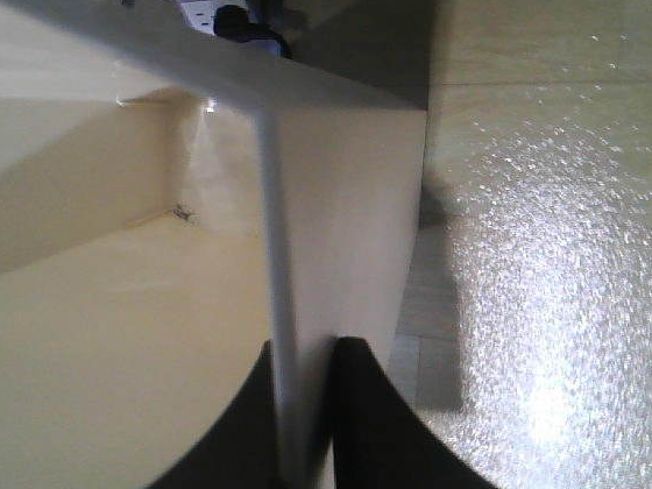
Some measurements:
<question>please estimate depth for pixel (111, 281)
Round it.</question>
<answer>43 centimeters.</answer>
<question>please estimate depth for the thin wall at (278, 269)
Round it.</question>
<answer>9 centimeters.</answer>
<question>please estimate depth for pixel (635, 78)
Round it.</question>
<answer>55 centimeters.</answer>
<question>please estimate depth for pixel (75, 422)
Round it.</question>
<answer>27 centimeters.</answer>
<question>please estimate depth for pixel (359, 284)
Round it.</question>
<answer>17 centimeters.</answer>
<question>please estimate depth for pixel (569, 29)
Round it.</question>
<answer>56 centimeters.</answer>
